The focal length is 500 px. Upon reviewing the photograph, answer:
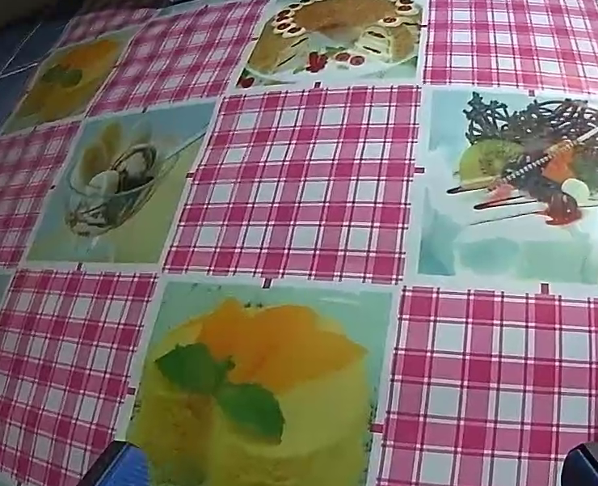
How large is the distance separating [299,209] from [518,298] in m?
0.114

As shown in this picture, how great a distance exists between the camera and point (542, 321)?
0.185 m

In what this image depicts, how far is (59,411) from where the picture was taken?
0.230 meters

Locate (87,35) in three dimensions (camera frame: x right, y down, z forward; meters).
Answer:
(-0.217, -0.214, 0.443)

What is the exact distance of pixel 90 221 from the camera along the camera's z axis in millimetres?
293

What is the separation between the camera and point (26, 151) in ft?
1.199

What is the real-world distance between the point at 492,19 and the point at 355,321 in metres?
0.228

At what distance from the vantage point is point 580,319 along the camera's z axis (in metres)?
0.180

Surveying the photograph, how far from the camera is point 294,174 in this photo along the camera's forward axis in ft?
0.858

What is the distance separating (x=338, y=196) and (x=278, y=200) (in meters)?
0.032

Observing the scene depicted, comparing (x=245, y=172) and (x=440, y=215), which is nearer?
(x=440, y=215)

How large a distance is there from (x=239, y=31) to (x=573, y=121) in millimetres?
245

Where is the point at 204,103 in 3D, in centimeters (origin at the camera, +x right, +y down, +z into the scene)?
(-6.3, -9.2, 31.5)

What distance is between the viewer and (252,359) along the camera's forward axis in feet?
0.700

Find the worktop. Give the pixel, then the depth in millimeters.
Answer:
[290,187], 258 millimeters

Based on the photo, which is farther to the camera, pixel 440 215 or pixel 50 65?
pixel 50 65

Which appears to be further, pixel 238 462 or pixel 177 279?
pixel 177 279

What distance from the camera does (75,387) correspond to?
0.769 feet
